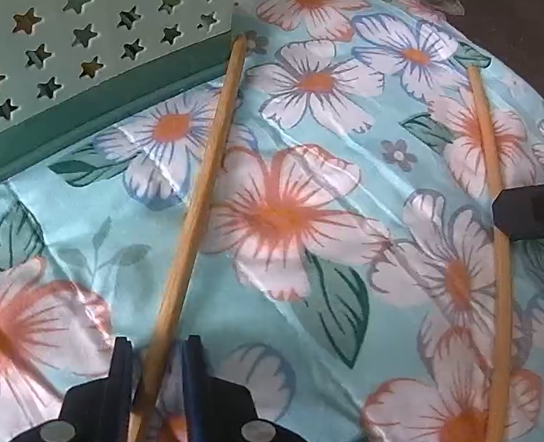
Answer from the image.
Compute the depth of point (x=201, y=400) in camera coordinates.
8.8 cm
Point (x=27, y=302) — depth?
11.9 cm
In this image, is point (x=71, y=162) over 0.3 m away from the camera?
no
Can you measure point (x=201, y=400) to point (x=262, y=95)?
13.9 cm
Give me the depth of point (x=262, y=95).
18.9 cm
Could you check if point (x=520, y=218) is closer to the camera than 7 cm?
no
